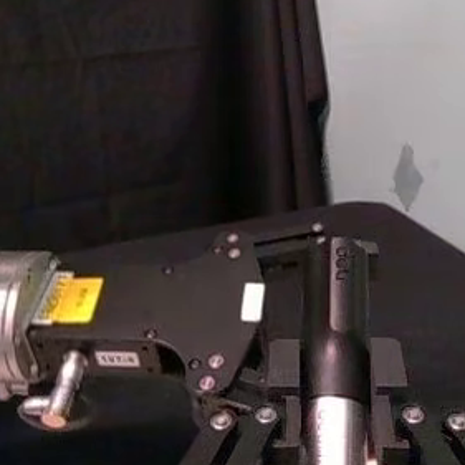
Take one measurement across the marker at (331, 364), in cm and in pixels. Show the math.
Real size ≈ 1.7 cm
Endpoints: (302, 364), (369, 364)
Size in pixels = 369 − 302 = 67 px
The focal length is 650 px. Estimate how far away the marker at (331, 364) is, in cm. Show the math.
Distance from the camera = focal length × real size / size in pixels = 650 × 1.7 / 67 = 16.5 cm
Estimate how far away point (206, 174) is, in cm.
87.8
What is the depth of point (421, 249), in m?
0.583
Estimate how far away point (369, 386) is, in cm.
15.8
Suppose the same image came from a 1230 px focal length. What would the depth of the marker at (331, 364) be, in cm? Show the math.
Distance from the camera = focal length × real size / size in pixels = 1230 × 1.7 / 67 = 31.2 cm
